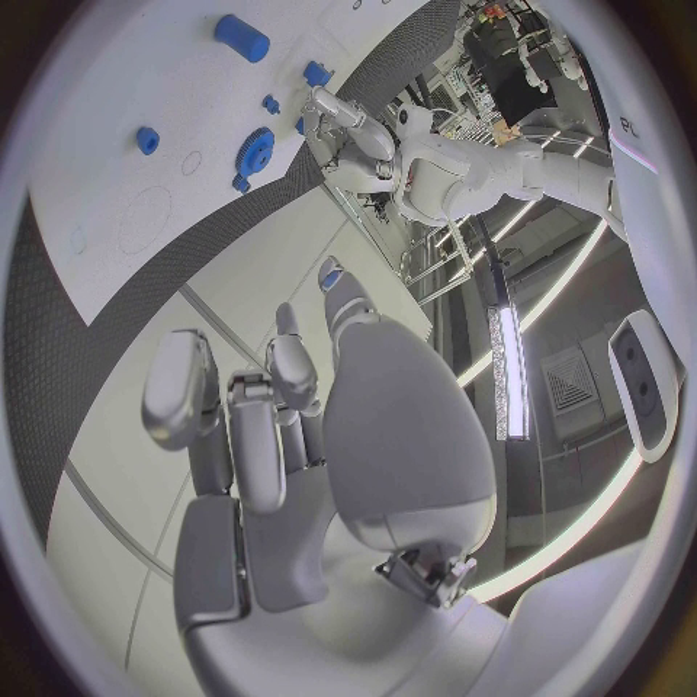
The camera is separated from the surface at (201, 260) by 12.2 in.
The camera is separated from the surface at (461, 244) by 48.3 in.
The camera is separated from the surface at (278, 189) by 15.8 in.
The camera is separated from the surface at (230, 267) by 36.0 in.
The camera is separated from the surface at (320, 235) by 51.1 in.
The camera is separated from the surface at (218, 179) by 7.4 in.
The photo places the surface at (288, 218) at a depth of 44.3 in.
